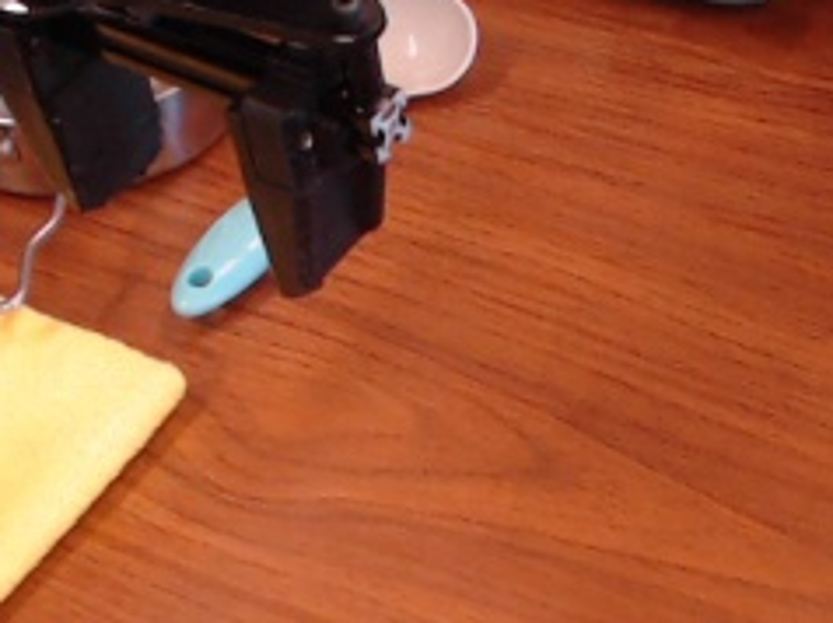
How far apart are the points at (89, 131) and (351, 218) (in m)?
0.058
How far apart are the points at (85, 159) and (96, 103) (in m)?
0.011
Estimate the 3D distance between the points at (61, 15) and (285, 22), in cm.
6.3
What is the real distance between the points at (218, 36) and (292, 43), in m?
0.022
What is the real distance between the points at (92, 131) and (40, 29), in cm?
2.9
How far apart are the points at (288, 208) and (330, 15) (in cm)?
4.0
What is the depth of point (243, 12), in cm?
35.9
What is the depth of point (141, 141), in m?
0.435
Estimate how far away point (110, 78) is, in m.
0.419
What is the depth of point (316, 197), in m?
0.379
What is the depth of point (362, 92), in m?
0.365
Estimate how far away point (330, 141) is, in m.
0.376
